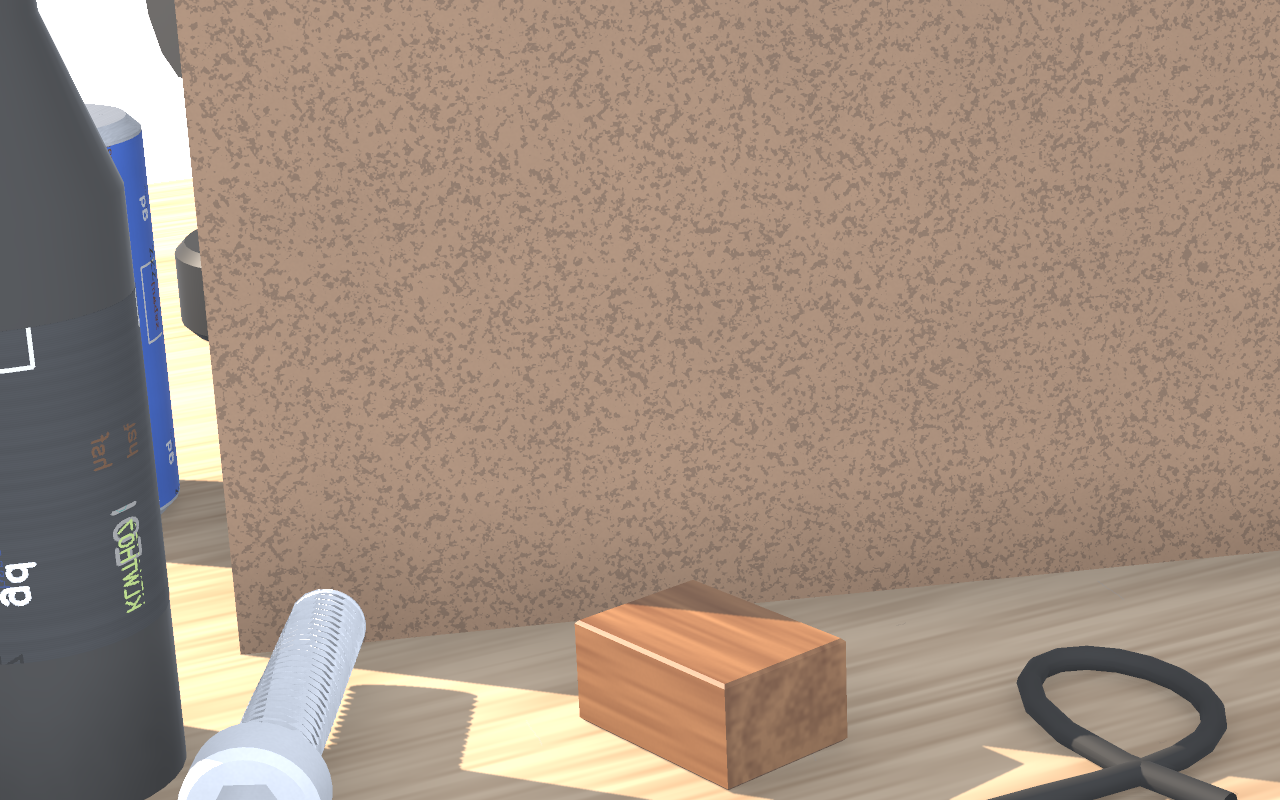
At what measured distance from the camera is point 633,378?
2.009ft

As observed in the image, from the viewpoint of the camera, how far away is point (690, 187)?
60.0 centimetres

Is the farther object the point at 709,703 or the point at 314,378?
the point at 314,378

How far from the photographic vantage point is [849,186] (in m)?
0.61

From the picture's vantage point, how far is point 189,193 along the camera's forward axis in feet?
3.86

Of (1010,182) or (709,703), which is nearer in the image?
(709,703)

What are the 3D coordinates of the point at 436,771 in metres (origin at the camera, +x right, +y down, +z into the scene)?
(-0.047, 0.086, 0.547)

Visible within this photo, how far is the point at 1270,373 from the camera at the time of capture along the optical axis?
640 mm

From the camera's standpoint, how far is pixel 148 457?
531mm

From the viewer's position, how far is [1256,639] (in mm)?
599

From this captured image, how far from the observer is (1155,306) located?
24.77 inches

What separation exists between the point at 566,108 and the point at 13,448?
166mm

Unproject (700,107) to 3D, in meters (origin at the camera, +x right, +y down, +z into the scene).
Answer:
(0.015, -0.074, 0.594)

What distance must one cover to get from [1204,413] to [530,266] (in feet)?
0.62

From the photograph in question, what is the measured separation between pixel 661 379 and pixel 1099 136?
13.0 centimetres

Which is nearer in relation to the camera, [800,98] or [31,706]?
[31,706]

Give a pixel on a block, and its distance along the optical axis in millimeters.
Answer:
(712, 682), 526 millimeters

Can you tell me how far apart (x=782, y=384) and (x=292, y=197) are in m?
0.14
